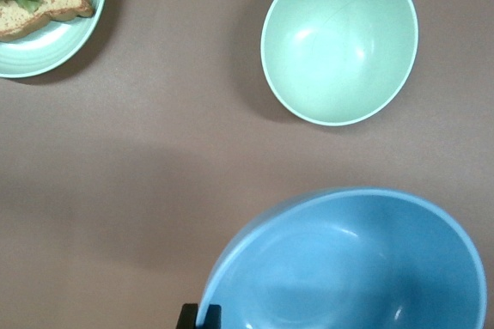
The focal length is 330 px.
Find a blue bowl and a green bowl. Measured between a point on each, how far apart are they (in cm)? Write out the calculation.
Blue bowl: at (359, 281), depth ~ 18.4 cm
Green bowl: at (338, 57), depth ~ 33.3 cm
Offset across the image ~ 19.7 cm
Depth offset = 33.3 - 18.4 = 14.9 cm
Total distance = sqrt(offset across the image**2 + depth offset**2) = sqrt(19.7**2 + 14.9**2) = 24.7 cm
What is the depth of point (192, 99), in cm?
35.1
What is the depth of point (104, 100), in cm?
35.1
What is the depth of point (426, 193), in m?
0.372
